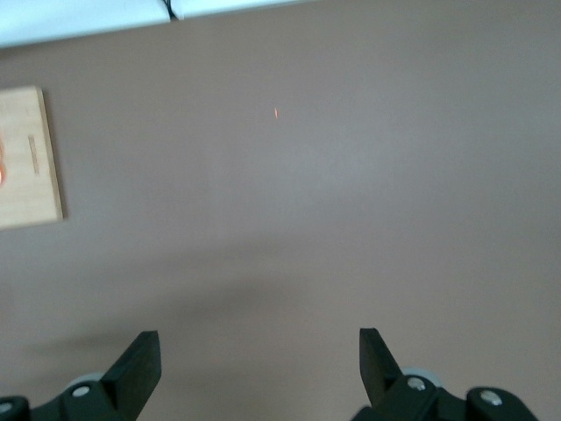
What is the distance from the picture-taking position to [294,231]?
62.2cm

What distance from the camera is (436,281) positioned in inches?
24.50

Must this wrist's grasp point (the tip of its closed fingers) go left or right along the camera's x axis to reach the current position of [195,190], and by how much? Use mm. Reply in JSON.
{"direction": "left", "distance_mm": 150}

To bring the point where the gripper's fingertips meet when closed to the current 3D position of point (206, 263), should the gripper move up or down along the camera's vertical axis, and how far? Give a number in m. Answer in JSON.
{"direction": "down", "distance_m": 0.035}

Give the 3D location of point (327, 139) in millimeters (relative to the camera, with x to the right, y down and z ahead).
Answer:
(81, -132, 616)

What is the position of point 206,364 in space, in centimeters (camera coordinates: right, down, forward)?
(-14.3, 28.5, 63.1)

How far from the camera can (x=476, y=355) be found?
0.626m

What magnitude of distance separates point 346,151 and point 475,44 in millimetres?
302

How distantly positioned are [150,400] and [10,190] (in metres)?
0.461

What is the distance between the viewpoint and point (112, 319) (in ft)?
2.067

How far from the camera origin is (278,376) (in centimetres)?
63.1

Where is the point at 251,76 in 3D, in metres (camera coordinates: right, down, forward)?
(-0.057, -0.245, 0.614)

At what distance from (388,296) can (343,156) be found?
27.1 centimetres

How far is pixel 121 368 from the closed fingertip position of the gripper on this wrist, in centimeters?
6.5

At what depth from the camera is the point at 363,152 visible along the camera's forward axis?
0.616 m

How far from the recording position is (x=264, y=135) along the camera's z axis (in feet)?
2.024

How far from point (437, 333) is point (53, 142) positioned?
795 mm

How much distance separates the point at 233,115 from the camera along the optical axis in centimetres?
61.6

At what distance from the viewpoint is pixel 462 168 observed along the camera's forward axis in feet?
2.018

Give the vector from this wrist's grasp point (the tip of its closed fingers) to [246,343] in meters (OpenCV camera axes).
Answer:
(-0.056, 0.185, 0.465)

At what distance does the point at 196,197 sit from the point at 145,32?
31.7 centimetres

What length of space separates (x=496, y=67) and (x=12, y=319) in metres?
1.008
